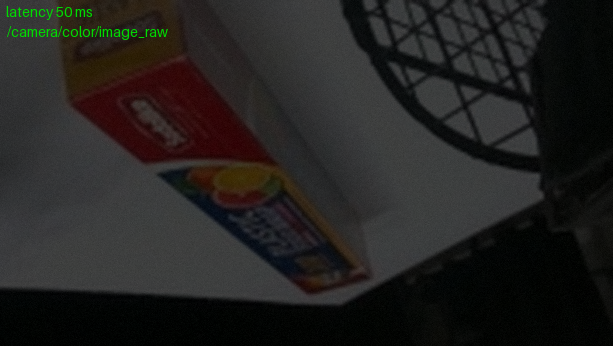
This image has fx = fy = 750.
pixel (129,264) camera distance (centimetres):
58.8
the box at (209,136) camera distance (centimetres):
33.3
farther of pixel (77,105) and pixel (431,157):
pixel (431,157)
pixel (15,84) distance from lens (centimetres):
35.4
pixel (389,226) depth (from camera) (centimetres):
64.2
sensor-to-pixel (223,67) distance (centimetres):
33.0
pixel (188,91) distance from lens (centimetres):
29.9
